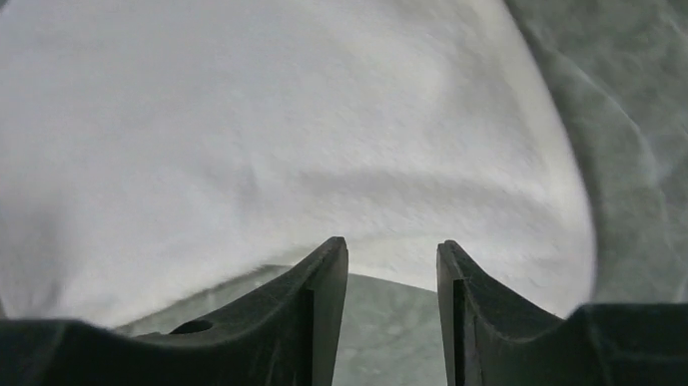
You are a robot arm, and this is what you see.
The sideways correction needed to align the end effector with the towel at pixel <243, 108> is 3.7 inches left.
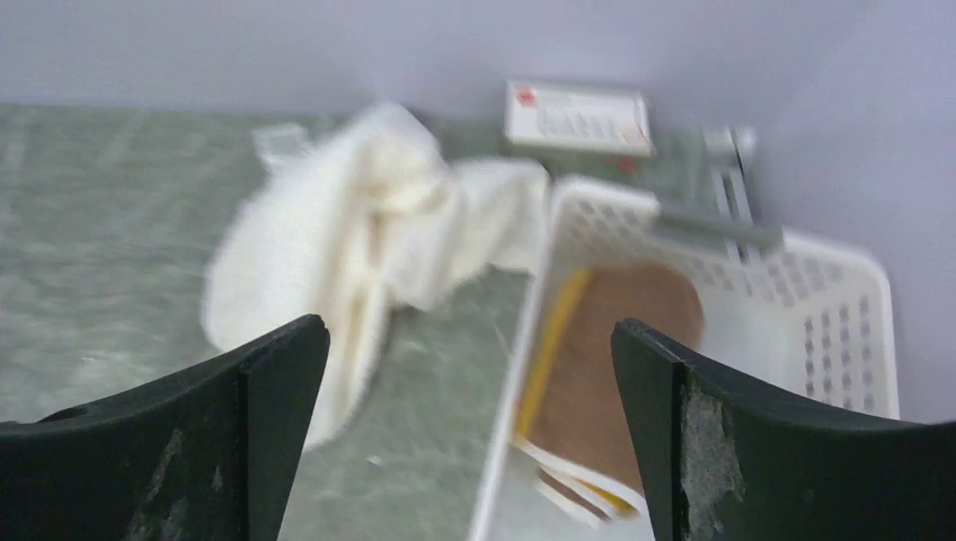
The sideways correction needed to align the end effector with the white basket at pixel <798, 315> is 9.0 inches right.
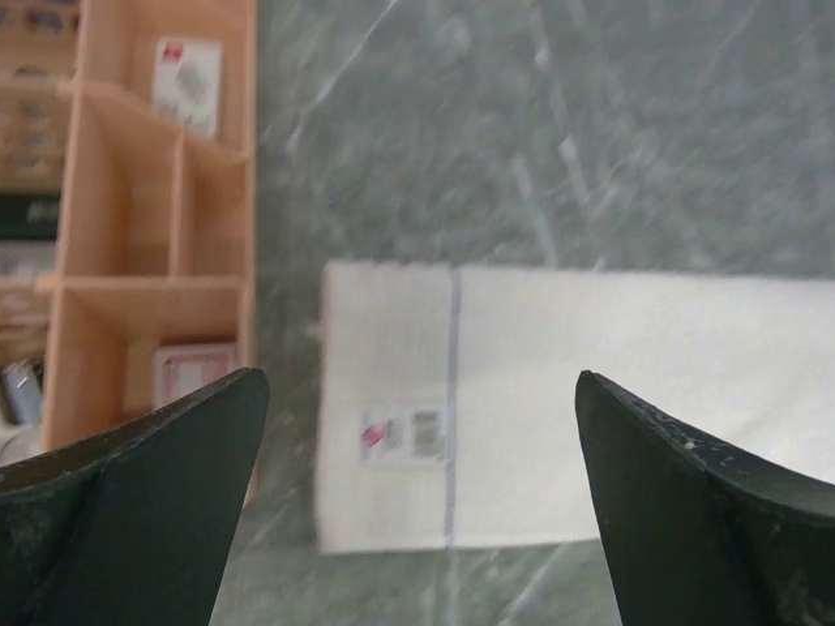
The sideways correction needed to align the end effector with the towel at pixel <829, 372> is 10.7 inches right.
